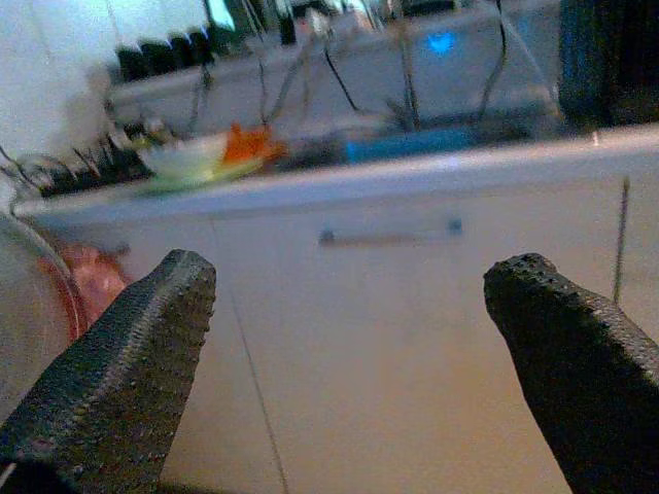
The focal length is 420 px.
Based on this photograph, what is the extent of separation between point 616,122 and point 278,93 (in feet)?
2.436

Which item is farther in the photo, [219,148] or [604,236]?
[219,148]

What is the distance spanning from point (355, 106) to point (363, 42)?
14.2 cm

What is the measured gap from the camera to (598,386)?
66 mm

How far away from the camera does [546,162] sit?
1.570 feet

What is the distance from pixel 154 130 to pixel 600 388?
48.23 inches

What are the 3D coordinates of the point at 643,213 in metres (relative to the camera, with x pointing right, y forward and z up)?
(0.367, 0.485, 0.032)

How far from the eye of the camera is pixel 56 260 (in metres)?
0.699

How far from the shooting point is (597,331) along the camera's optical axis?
0.223 feet

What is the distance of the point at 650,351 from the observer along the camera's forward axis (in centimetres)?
6.3

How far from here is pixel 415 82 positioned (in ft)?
3.174

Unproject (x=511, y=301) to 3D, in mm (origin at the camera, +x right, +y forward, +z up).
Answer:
(40, 92, -13)

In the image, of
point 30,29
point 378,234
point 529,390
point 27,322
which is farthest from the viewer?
point 30,29

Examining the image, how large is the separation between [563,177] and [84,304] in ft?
2.412

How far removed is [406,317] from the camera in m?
0.619

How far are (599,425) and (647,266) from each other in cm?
56.1

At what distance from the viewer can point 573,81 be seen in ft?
2.312

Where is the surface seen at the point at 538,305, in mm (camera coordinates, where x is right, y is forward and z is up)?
(42, 83, -13)

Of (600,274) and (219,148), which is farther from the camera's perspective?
(219,148)

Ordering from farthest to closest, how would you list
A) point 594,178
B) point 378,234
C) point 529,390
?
point 378,234
point 594,178
point 529,390

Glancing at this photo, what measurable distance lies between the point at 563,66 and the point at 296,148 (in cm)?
56.7

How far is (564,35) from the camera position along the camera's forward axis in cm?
73.3
